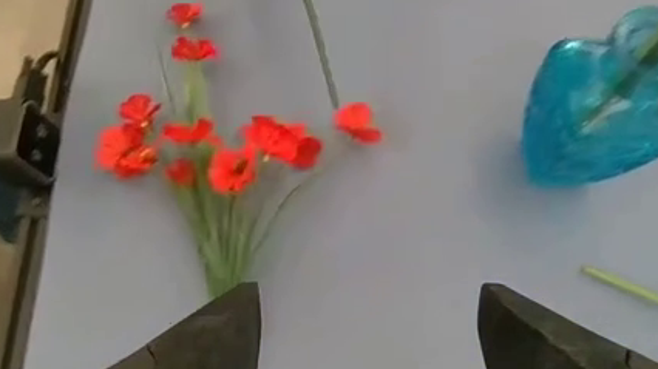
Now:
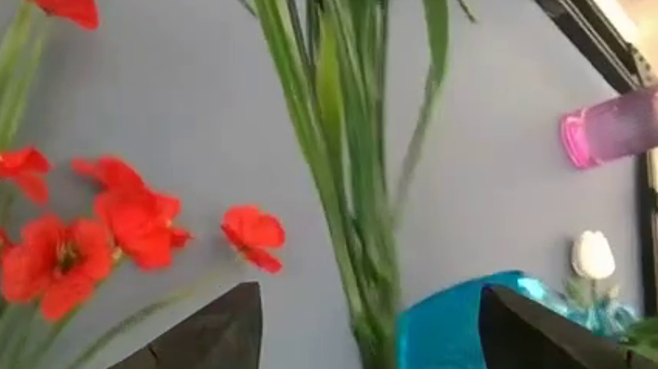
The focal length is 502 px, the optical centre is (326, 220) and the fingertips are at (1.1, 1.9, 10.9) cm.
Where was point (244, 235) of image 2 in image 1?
[349, 124]
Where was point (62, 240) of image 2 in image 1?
[233, 159]
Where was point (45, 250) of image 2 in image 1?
[225, 166]
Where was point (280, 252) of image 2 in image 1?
[377, 123]
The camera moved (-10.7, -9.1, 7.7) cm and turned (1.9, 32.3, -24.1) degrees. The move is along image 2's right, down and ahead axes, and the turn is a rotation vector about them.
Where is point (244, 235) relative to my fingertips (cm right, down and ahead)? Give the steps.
Match in image 1: (349, 124)
Lens distortion: small
With the camera's turn undone = (349, 124) rotated by (-1.9, -32.3, 24.1) degrees = (92, 86)
Disparity in x = 92 - 244 = -152 px
Pixels from centre = 92 - 326 = -234 px
Depth = (focal length × move right - pixels from centre × move ahead) / disparity = (502 × (-10.7) - (-234) × 7.7) / (-152) = (-5371.4 - (-1801.8)) / (-152) = -3569.6 / (-152) = 23.5 cm
Right of the camera = (x - centre x) × depth / focal length = (244 - 326) × 23.5 / 502 = -3.8 cm
Down from the camera = (y - centre y) × depth / focal length = (235 - 220) × 23.5 / 502 = 0.7 cm
Offset = (right, down, depth) - fingertips = (-3.8, 0.7, 23.5) - (1.1, 1.9, 10.9) = (-4.9, -1.2, 12.6) cm
Is that point where the fingertips would close? no
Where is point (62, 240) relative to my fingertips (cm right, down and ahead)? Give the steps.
Match in image 1: (233, 159)
Lens distortion: small
With the camera's turn undone = (233, 159) rotated by (-1.9, -32.3, 24.1) degrees = (-79, 45)
Disparity in y = 45 - 240 = -195 px
Pixels from centre = 45 - 220 = -175 px
Depth = (focal length × move down - pixels from centre × move ahead) / disparity = (502 × (-9.1) - (-175) × 7.7) / (-195) = (-4568.2 - (-1347.5)) / (-195) = -3220.7 / (-195) = 16.5 cm
Right of the camera = (x - centre x) × depth / focal length = (62 - 326) × 16.5 / 502 = -8.7 cm
Down from the camera = (y - centre y) × depth / focal length = (240 - 220) × 16.5 / 502 = 0.7 cm
Offset = (right, down, depth) - fingertips = (-8.7, 0.7, 16.5) - (1.1, 1.9, 10.9) = (-9.8, -1.2, 5.6) cm
Is that point where the fingertips would close? no
